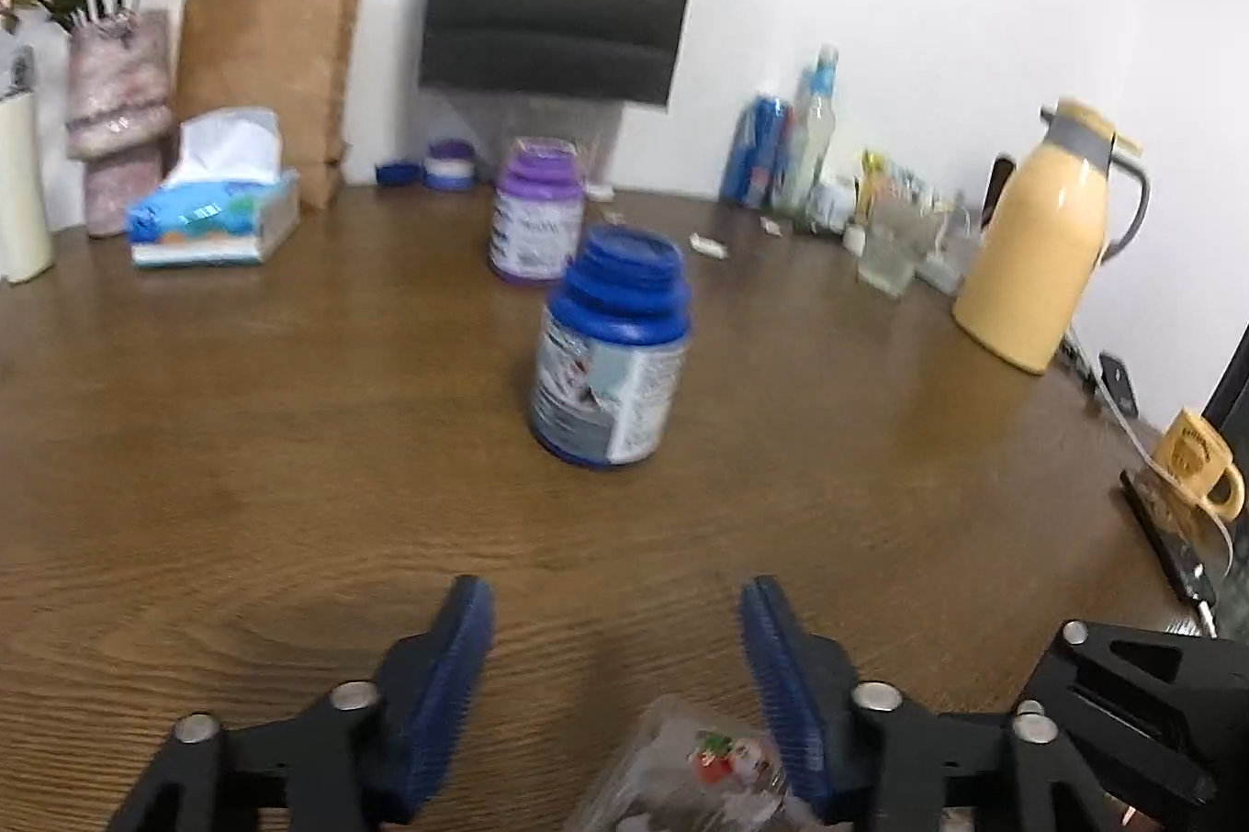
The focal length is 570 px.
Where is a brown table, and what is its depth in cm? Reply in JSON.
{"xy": [158, 455], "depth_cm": 20.8}
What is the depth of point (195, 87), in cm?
37.9
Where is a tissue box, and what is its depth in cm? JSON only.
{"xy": [210, 210], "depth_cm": 33.0}
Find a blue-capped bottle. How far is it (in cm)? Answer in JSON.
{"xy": [608, 353], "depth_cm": 22.2}
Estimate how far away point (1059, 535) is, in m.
0.29
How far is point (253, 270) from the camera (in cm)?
36.1
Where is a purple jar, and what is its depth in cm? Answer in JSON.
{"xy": [538, 210], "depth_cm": 36.7}
